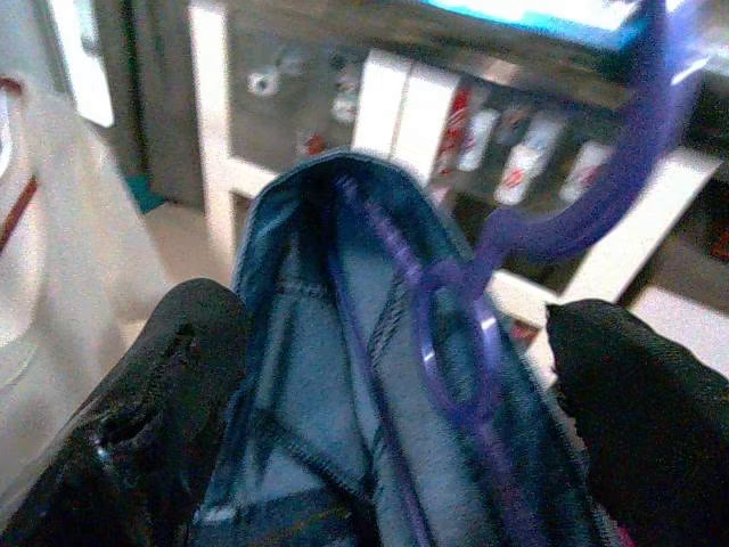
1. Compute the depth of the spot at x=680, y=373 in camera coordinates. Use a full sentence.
Measured from the camera, the spot at x=680, y=373 is 7.1 centimetres away.
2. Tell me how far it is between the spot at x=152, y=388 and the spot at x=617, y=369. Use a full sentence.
The straight-line distance between the spot at x=152, y=388 and the spot at x=617, y=369 is 7.6 centimetres.
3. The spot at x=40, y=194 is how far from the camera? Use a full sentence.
The distance from the camera to the spot at x=40, y=194 is 32.6 centimetres.
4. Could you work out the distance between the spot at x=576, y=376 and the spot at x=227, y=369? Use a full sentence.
Taking depth into account, the spot at x=576, y=376 and the spot at x=227, y=369 are 7.0 centimetres apart.
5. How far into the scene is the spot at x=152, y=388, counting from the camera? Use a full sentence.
The spot at x=152, y=388 has a depth from the camera of 6.5 centimetres.
